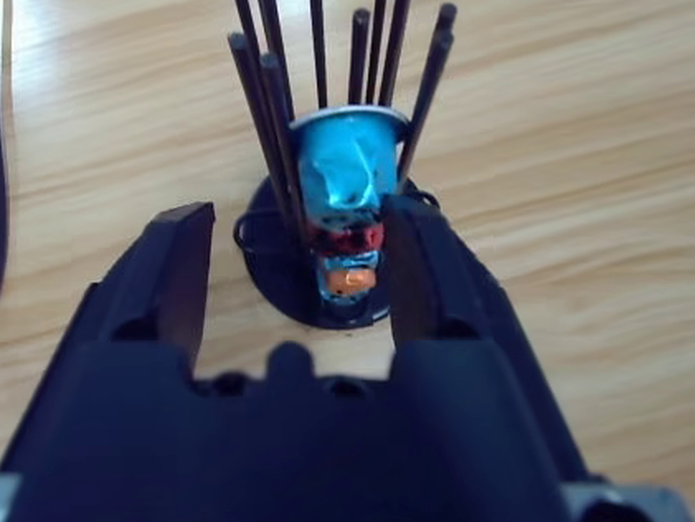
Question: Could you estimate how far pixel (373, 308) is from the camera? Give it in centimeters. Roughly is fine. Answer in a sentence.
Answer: The depth is 28 centimeters.

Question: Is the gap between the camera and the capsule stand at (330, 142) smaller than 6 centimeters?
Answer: no

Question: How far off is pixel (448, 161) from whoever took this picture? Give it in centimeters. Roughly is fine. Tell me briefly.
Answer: 31 centimeters from the camera.

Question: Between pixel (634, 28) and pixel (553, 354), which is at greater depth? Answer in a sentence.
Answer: Pixel (634, 28) is the farther one.

